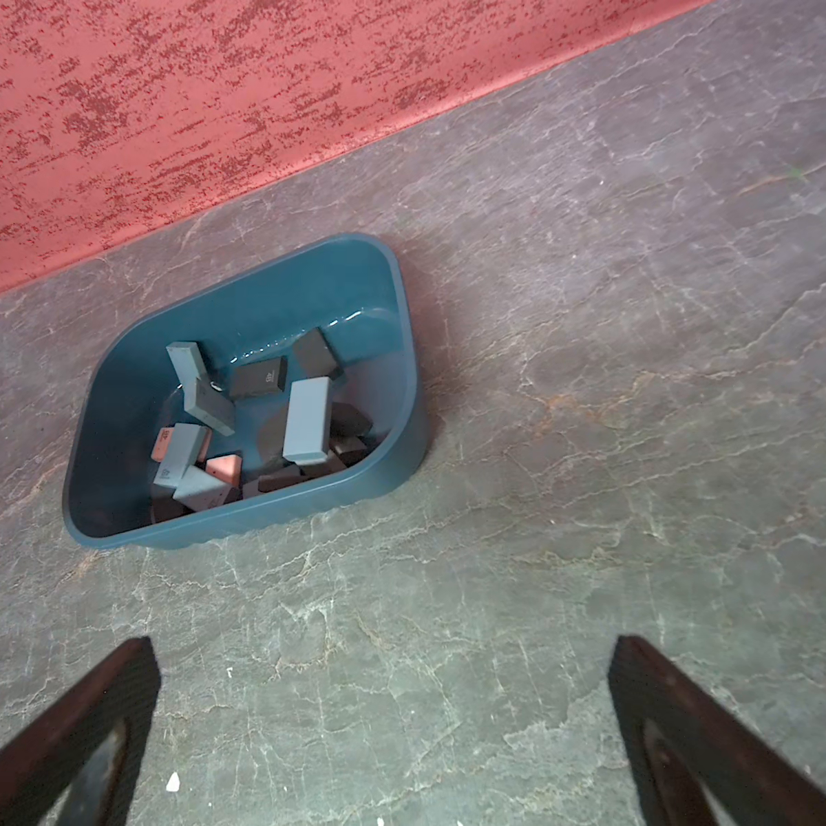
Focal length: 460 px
> Work out how far the dark eraser @ x=259, y=380 is from the camera's viewpoint. A rough figure will do.
356 millimetres
> Is the dark eraser @ x=259, y=380 on the left or right of the gripper as seen in the photo?
left
